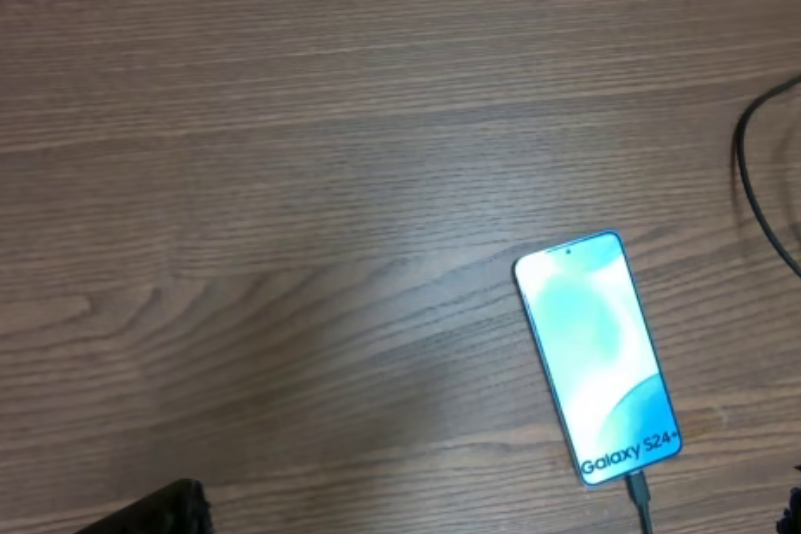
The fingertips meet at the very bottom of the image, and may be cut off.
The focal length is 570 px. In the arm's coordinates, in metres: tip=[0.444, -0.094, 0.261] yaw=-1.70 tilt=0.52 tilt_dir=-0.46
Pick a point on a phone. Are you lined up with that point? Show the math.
Phone: at (601, 360)
Spot straight below the gripper: (403, 378)
Offset right in the image ≈ 0.128 m
Offset up in the image ≈ 0.013 m
Image right, in the arm's axes = (cos(yaw), sin(yaw)) = (cos(-1.70), sin(-1.70)) = (-0.129, -0.992)
Image up, in the arm's axes = (-sin(yaw), cos(yaw)) = (0.992, -0.129)
Move = offset right × image right + offset up × image up = 0.128 × (-0.129, -0.992) + 0.013 × (0.992, -0.129) = (-0.004, -0.129) m
Goal = tip + move = (0.444, -0.094) + (-0.004, -0.129) = (0.440, -0.223) m
Distance to move = √((-0.004)² + (-0.129)²) = 0.129 m
Lined up (within 0.02 m)? 0.129 ≥ 0.02, so no
